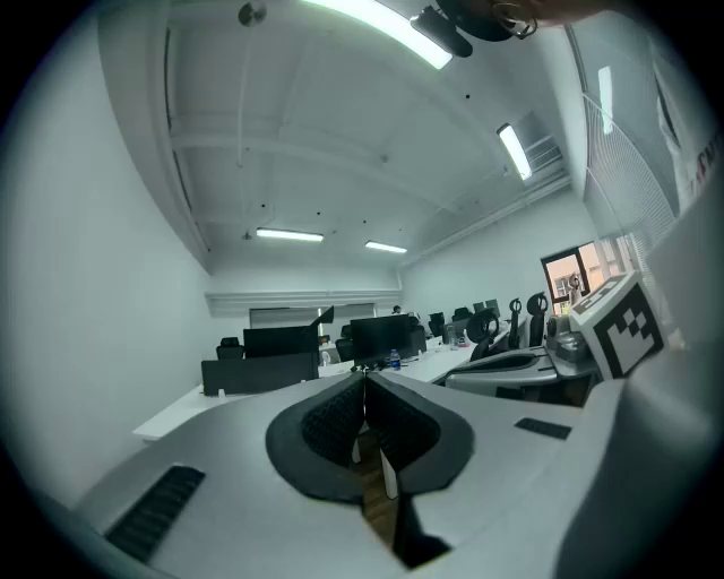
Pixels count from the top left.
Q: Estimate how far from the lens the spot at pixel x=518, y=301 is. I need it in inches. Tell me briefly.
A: The distance from the camera to the spot at pixel x=518, y=301 is 64.2 inches.
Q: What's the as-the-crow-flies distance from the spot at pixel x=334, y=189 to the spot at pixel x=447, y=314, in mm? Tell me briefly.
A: From the spot at pixel x=334, y=189 to the spot at pixel x=447, y=314 it is 3779 millimetres.
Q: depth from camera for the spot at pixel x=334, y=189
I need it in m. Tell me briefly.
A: The distance from the camera to the spot at pixel x=334, y=189 is 2.769 metres.
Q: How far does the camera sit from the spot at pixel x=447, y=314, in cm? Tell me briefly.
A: Relative to the camera, the spot at pixel x=447, y=314 sits at a depth of 399.4 centimetres.
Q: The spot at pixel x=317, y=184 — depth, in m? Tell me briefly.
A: The depth of the spot at pixel x=317, y=184 is 2.607 metres.
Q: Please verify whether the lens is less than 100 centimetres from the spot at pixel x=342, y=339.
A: No
